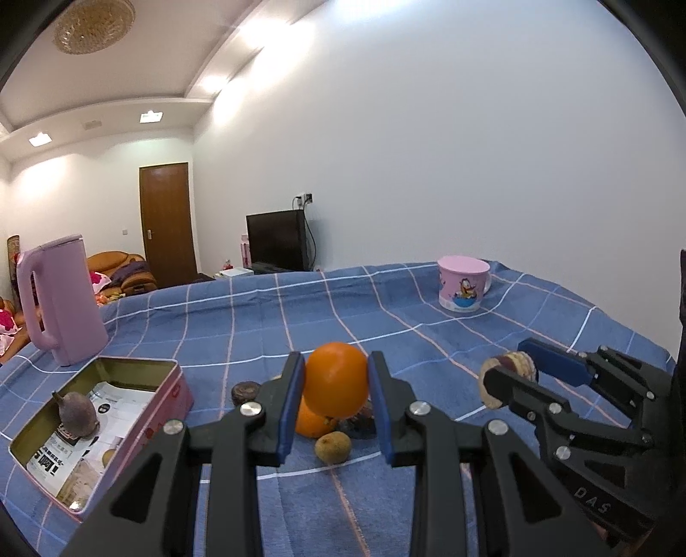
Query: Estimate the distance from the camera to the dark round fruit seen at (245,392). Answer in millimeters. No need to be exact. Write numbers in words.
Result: two hundred twenty-four millimetres
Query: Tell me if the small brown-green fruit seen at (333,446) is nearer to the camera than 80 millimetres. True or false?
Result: false
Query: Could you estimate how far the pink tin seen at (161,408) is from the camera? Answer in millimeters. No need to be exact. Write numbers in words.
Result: one hundred seventy-four millimetres
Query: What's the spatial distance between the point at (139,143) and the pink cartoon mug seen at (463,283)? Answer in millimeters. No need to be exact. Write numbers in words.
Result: four thousand seven hundred twenty-three millimetres
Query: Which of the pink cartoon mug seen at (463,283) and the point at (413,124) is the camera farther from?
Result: the point at (413,124)
